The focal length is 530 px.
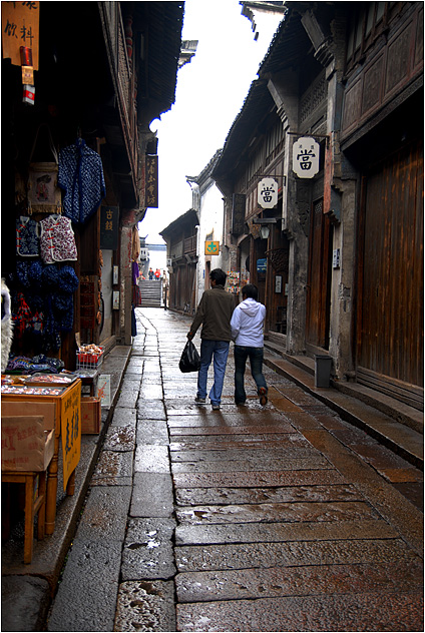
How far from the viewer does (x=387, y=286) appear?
6.93 meters

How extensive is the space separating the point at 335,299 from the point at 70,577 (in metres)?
6.30

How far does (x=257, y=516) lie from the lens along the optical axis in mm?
3729

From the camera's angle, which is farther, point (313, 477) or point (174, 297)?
point (174, 297)

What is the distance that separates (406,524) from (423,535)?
0.15 metres

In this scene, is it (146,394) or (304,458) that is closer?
(304,458)

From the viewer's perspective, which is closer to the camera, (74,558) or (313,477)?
(74,558)

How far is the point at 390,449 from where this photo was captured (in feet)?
17.4

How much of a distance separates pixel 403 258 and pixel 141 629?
17.0ft

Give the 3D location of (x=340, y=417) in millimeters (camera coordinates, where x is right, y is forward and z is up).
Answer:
(1604, 6711, -1264)

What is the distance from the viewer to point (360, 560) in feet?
10.3

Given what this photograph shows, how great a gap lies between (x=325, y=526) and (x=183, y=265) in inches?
1202

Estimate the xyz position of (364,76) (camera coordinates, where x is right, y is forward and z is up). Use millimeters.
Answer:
(2102, 7402, 3324)

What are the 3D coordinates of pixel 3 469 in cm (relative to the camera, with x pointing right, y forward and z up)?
(-103, 262, -75)

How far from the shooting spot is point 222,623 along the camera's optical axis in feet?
8.29

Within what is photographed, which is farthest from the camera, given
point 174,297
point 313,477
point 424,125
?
point 174,297

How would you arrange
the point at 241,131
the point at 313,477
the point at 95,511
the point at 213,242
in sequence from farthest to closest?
the point at 213,242 > the point at 241,131 > the point at 313,477 > the point at 95,511

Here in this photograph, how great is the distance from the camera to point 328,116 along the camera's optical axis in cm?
872

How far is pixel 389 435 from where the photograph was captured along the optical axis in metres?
5.44

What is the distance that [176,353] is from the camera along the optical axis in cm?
1258

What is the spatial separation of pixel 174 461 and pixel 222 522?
4.28 feet

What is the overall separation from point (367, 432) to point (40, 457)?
421 cm

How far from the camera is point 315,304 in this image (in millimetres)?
10680
